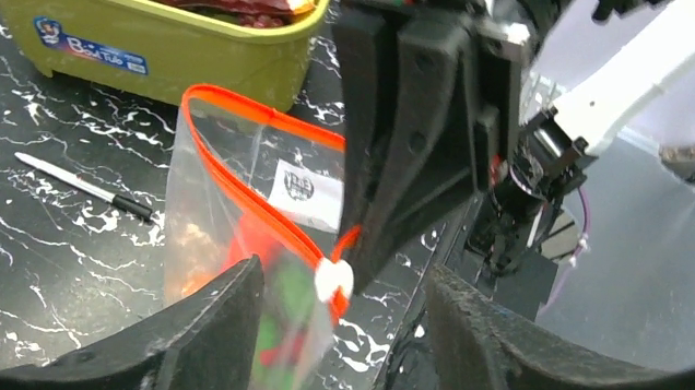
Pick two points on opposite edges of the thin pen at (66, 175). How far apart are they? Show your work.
Actual size ~ 16.1 cm
Edge pixels: (19, 153), (151, 216)
Size in pixels = sqrt((151 - 19)**2 + (216 - 153)**2) = 146 px
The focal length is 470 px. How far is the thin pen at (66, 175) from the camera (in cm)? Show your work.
Depth = focal length * actual size / size in pixels = 470 * 16.1 / 146 = 51.8 cm
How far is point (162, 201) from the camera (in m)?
0.51
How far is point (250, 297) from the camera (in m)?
0.14
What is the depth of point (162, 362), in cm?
7.6
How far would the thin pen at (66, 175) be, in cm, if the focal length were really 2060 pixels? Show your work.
Depth = focal length * actual size / size in pixels = 2060 * 16.1 / 146 = 227.2 cm
